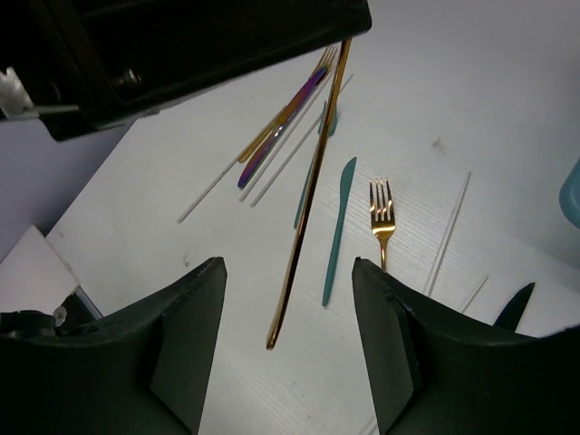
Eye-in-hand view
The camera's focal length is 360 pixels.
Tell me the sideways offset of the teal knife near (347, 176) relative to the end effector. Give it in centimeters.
7.4 cm to the right
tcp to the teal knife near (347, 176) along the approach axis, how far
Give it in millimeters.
247 mm
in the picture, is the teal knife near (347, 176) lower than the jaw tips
no
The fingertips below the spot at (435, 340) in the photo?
no
